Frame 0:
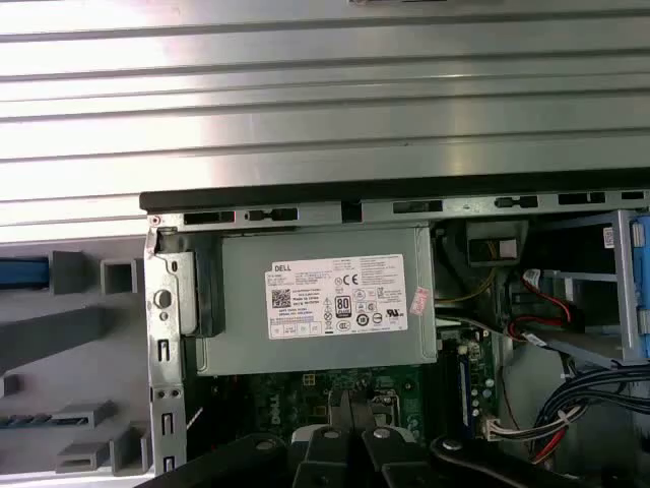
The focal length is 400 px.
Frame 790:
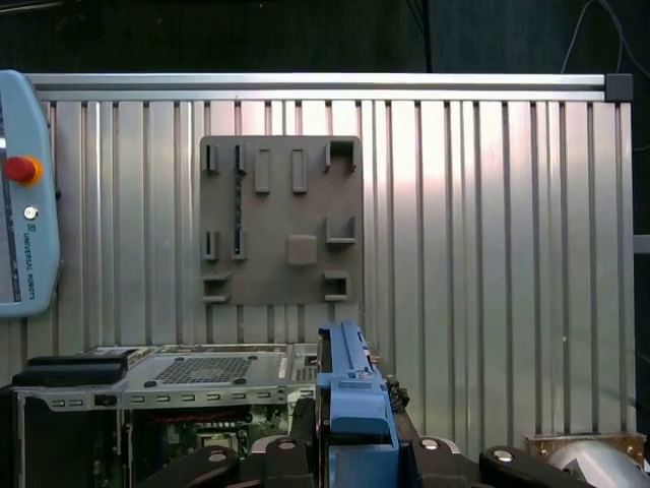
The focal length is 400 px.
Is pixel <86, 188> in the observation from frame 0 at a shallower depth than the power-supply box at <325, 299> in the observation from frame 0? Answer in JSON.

{"value": false}

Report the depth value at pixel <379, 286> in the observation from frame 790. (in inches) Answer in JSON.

{"value_in": 20.8}

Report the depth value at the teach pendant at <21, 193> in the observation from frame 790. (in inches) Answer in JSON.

{"value_in": 18.6}

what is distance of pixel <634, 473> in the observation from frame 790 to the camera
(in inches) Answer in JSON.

{"value_in": 19.6}

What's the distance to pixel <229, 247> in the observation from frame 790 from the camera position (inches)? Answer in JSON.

{"value_in": 20.2}

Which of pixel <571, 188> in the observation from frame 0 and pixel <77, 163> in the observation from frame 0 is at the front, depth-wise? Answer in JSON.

{"value": "pixel <571, 188> in the observation from frame 0"}

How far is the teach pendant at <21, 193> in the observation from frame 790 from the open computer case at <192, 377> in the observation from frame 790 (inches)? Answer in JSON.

{"value_in": 12.4}

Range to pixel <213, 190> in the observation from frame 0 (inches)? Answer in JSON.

{"value_in": 8.3}

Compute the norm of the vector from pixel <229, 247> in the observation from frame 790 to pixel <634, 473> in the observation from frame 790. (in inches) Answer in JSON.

{"value_in": 22.9}

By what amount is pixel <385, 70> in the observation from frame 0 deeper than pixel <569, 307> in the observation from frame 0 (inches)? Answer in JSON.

{"value_in": 3.6}

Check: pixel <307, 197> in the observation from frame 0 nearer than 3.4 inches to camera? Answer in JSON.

{"value": false}

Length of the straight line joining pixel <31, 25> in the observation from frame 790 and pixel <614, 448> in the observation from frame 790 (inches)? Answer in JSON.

{"value_in": 74.3}

